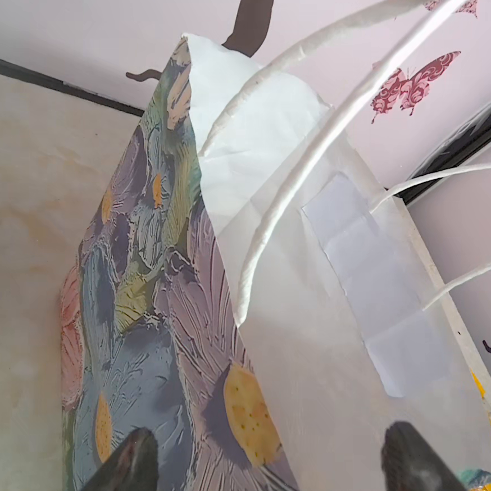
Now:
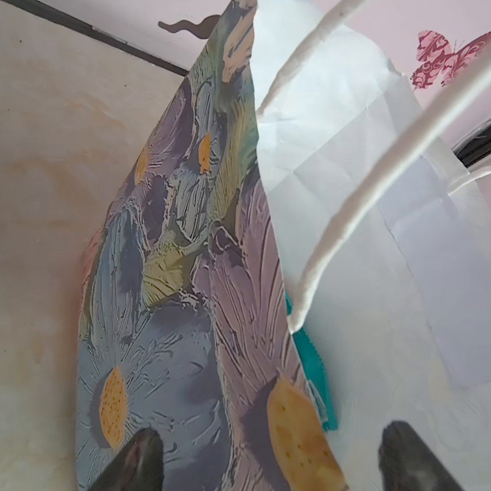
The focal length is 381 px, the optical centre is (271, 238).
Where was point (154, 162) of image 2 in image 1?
[116, 201]
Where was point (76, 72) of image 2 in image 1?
[48, 125]
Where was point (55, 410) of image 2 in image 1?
[34, 451]
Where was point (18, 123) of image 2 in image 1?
out of view
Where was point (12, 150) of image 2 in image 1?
out of view
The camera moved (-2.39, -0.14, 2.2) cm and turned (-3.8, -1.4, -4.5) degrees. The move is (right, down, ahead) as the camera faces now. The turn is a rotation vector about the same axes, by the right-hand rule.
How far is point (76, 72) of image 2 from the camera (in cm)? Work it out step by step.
Same point in image 1: (48, 125)
Lens distortion: small, but non-square pixels can throw off triangulation
Depth ~ 41.5 cm
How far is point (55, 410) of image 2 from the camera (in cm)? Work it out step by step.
Same point in image 1: (34, 451)
Lens distortion: small, but non-square pixels can throw off triangulation
Depth ~ 28.1 cm
